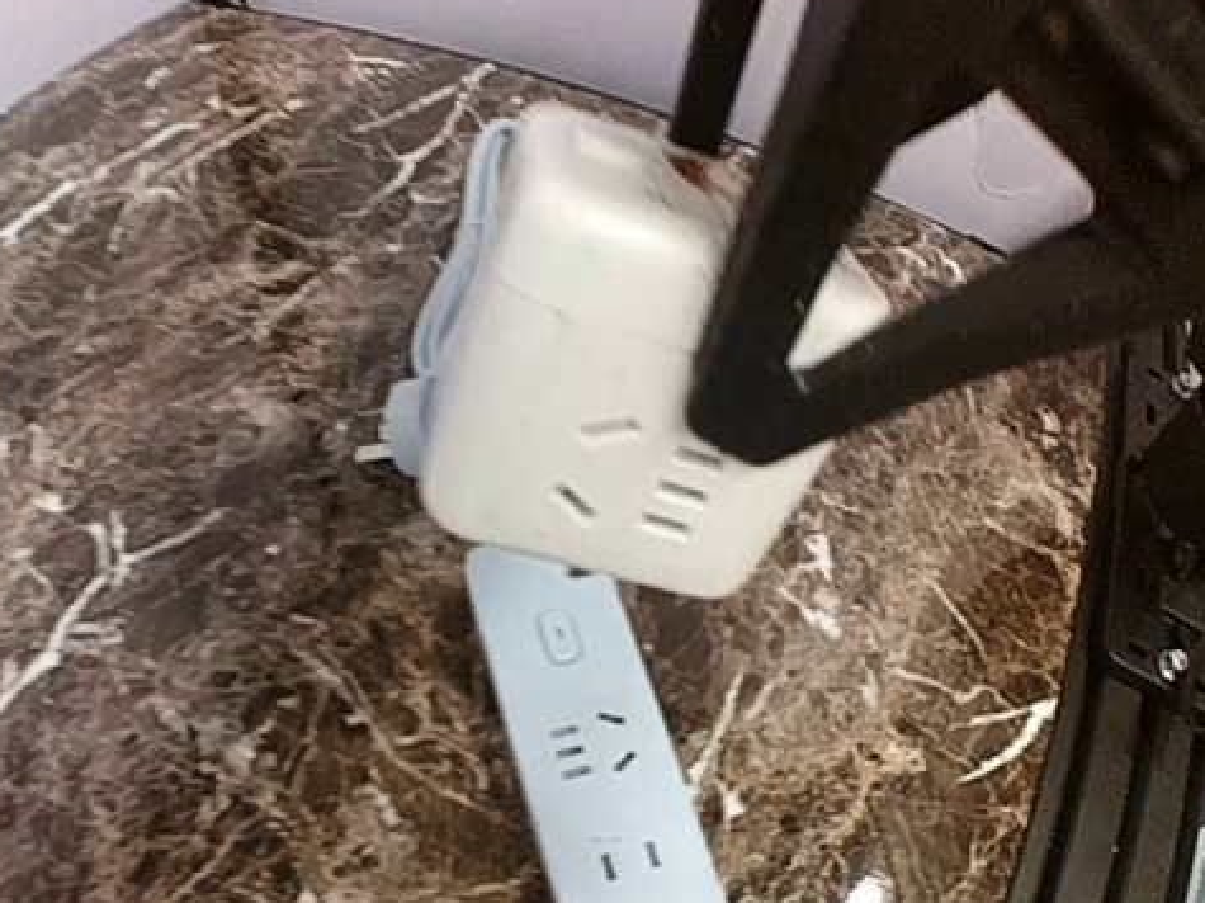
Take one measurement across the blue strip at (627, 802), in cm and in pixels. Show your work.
Actual size ≈ 4.4 cm
Edge pixels: (534, 834), (683, 784)
Size in the image = √((683 - 534)² + (834 - 784)²) = 157 px
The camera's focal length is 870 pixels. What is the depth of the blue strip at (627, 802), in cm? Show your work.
Depth = focal length × actual size / size in the image = 870 × 4.4 / 157 = 24.4 cm
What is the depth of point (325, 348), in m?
0.363
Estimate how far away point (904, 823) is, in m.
0.257
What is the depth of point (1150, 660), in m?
0.279
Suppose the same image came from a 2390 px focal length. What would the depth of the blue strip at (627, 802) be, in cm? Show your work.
Depth = focal length × actual size / size in the image = 2390 × 4.4 / 157 = 67.0 cm
